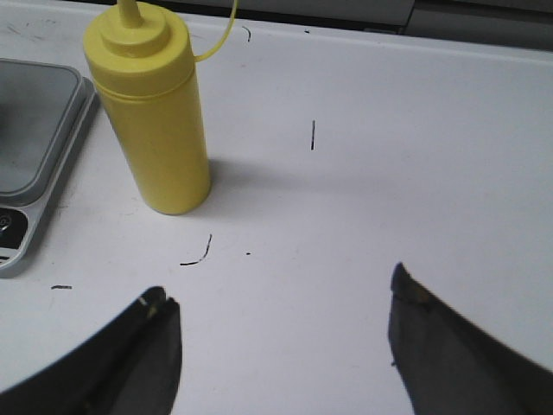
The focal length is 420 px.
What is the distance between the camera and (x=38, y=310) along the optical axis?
325 millimetres

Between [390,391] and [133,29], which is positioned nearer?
[133,29]

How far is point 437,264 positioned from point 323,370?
13.4 cm

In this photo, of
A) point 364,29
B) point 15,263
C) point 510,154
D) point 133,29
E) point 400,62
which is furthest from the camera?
point 364,29

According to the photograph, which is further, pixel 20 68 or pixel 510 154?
pixel 510 154

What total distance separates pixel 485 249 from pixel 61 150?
37.9 cm

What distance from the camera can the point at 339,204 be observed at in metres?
0.390

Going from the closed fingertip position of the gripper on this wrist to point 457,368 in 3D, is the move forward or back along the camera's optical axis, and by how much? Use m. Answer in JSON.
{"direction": "back", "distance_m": 0.040}

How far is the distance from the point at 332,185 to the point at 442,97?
0.175 meters

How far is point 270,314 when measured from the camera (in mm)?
335

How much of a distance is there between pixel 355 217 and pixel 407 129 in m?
0.123

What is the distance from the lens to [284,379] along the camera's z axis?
0.311 metres

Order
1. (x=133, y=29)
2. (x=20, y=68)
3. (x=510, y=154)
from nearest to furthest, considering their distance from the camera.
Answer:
(x=133, y=29) < (x=20, y=68) < (x=510, y=154)

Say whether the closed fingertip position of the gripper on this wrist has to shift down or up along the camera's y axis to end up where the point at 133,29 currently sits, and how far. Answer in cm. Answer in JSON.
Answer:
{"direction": "up", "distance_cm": 12.5}

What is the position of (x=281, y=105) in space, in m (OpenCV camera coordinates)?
(0.008, -0.097, 0.449)

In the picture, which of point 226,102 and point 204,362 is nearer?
point 204,362

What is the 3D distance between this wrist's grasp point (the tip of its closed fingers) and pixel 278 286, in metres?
0.234

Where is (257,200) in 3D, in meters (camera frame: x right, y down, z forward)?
(-0.015, 0.002, 0.388)

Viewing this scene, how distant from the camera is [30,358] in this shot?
308 millimetres

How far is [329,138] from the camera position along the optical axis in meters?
0.429

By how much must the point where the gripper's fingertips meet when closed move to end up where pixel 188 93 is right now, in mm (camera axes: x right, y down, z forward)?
(-57, -98, 156)

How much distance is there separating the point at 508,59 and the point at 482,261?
0.899 feet

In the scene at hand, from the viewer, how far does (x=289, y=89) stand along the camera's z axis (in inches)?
18.15

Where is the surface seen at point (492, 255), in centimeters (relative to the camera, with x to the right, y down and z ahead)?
(18.9, 5.0, 37.1)

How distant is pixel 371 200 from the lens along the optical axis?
395mm

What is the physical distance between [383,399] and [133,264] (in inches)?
8.53

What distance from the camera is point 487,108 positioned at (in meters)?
0.462
